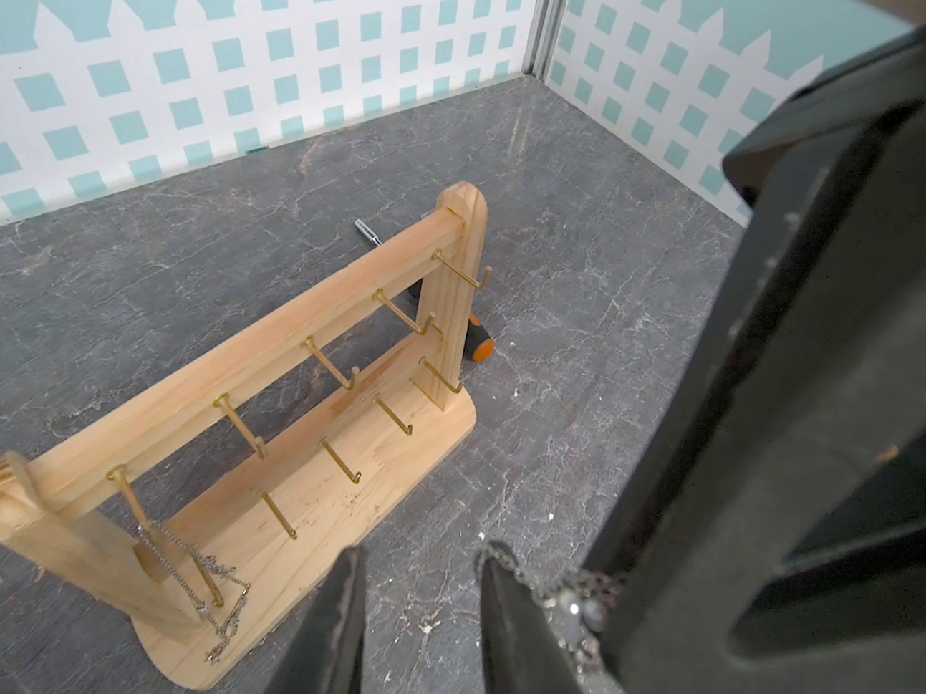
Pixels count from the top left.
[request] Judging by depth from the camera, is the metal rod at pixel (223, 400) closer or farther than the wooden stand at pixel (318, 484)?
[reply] closer
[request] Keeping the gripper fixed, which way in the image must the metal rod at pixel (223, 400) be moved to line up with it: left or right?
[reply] right
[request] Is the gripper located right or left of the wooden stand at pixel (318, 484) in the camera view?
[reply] right
